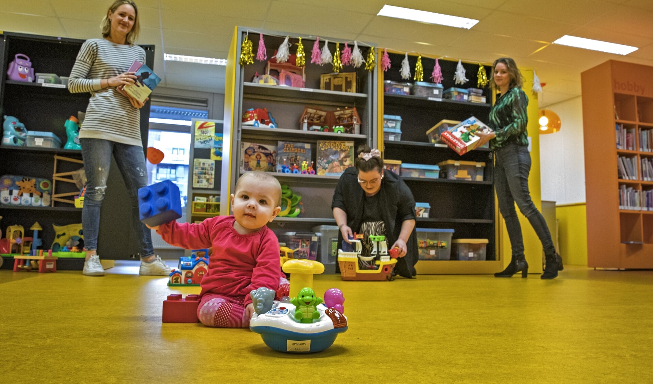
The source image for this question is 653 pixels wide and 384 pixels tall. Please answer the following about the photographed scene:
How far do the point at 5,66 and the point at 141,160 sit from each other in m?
1.55

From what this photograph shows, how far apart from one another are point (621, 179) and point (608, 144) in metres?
0.43

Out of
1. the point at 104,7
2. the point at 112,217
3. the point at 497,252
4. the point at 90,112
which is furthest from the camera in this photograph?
the point at 104,7

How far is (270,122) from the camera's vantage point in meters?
4.07

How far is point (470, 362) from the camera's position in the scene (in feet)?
2.95

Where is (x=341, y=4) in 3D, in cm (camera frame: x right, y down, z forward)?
(16, -207, 534)

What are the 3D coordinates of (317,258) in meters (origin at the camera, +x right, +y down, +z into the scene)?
(-0.08, 0.56, 4.02)

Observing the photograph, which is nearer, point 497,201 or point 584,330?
point 584,330

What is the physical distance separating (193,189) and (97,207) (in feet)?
10.1

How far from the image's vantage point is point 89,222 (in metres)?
2.95

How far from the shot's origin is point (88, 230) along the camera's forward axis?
9.71 ft

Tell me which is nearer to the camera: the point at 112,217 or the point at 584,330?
the point at 584,330

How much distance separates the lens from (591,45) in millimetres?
6406

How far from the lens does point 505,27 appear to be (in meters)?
5.80

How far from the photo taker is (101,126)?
2920 millimetres

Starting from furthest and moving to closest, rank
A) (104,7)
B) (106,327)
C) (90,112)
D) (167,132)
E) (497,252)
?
(167,132), (104,7), (497,252), (90,112), (106,327)

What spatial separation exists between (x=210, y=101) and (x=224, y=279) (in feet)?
24.7

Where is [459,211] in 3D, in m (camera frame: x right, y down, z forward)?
(1.29, 0.19, 4.69)

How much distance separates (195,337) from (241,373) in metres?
0.37

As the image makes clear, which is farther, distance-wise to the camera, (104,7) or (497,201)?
(104,7)

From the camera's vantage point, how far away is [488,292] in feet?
7.66

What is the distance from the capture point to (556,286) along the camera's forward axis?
274 centimetres

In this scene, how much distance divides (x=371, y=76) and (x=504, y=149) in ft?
4.22
